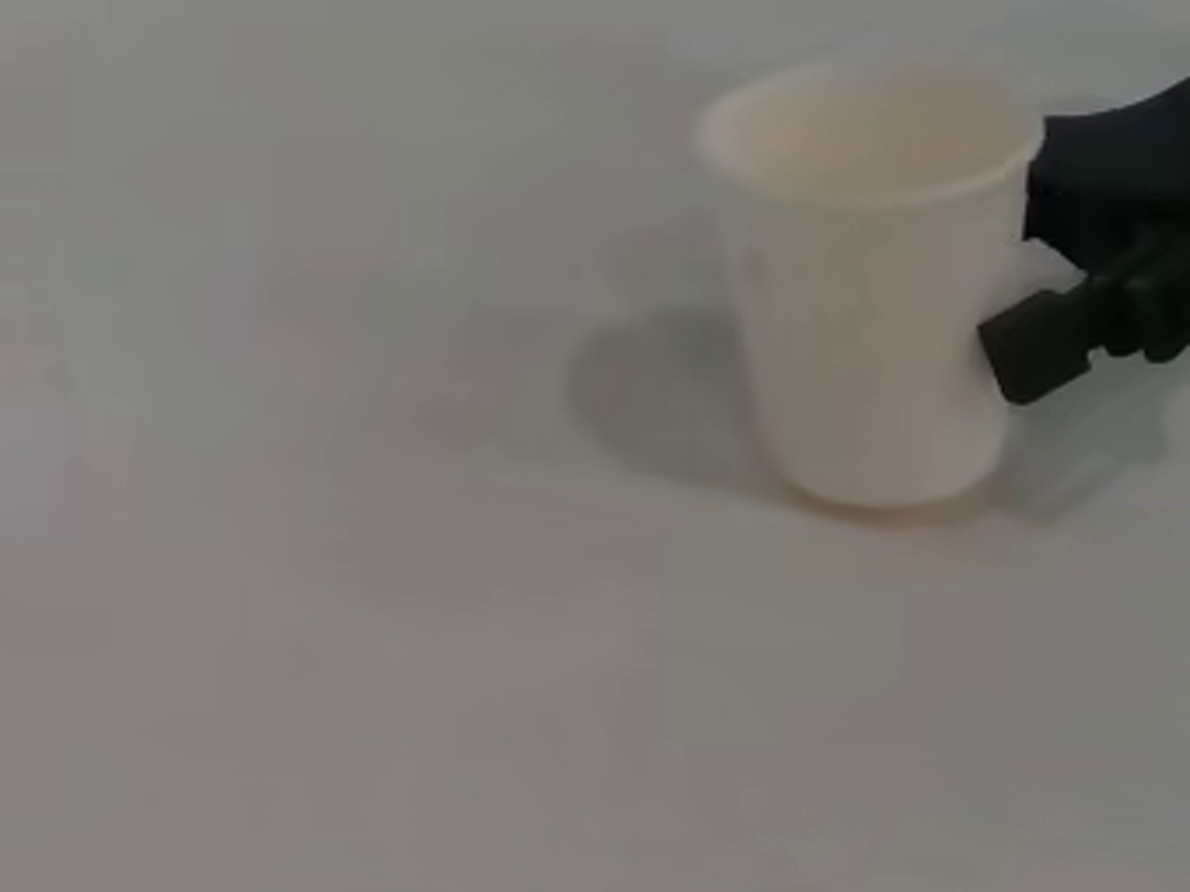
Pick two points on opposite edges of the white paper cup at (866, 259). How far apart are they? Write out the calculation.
Real span ≈ 9.9 cm
Edge pixels: (858, 505), (873, 68)
Span in pixels = √((873 - 858)² + (505 - 68)²) = 437 px
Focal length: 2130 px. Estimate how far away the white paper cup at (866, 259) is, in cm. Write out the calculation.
Depth = focal length · real span / span in pixels = 2130 · 9.9 / 437 = 48.3 cm
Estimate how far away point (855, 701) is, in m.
0.435
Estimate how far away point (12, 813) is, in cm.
39.1
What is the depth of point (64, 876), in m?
0.380
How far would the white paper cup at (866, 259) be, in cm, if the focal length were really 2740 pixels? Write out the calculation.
Depth = focal length · real span / span in pixels = 2740 · 9.9 / 437 = 62.1 cm
